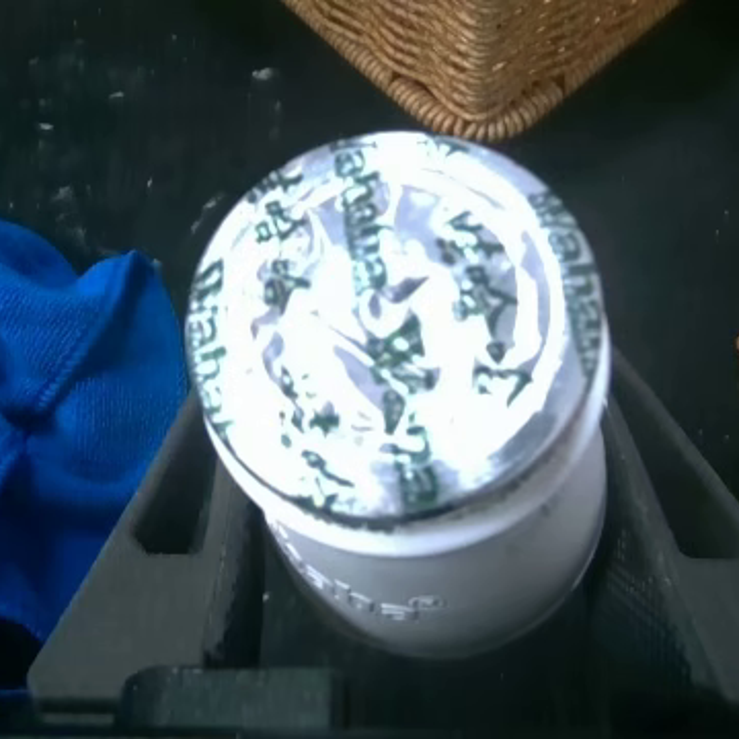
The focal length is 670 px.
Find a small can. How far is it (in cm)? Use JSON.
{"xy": [397, 335], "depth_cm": 6.4}
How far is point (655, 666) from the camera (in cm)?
7.6
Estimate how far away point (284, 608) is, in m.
0.18
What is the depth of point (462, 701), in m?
0.17
